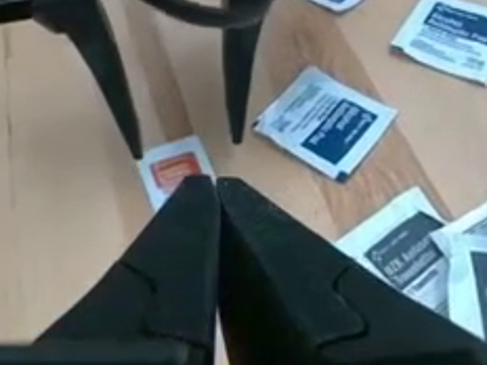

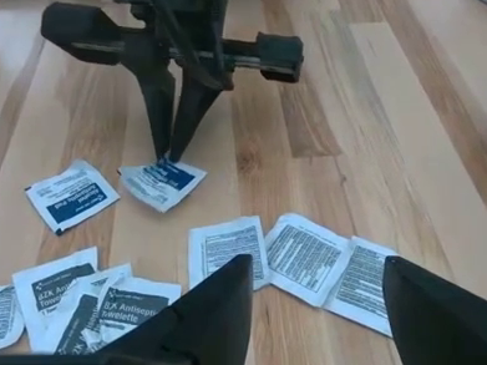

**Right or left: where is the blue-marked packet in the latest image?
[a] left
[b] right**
a

